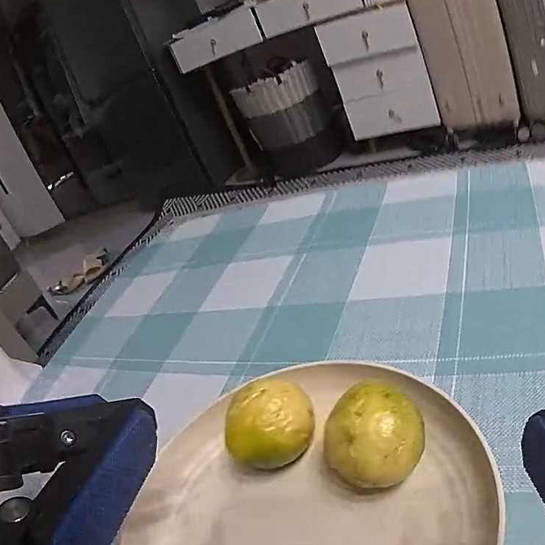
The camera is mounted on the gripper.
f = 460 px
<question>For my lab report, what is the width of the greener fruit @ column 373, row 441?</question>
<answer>47 mm</answer>
